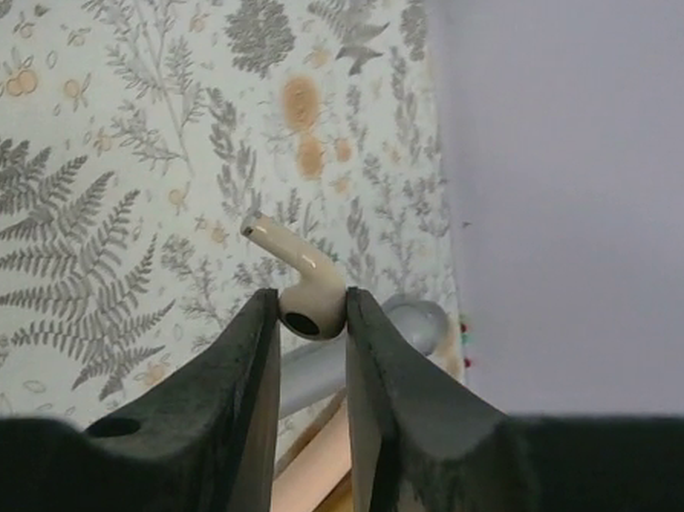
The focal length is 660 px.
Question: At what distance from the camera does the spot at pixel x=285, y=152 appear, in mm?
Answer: 466

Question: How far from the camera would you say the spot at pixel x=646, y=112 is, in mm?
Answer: 525

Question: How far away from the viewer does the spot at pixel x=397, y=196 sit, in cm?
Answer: 57.6

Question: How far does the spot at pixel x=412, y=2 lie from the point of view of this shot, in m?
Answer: 0.571

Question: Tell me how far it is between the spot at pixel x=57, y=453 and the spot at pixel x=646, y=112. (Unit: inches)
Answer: 22.3

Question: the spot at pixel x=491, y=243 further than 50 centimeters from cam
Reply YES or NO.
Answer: YES

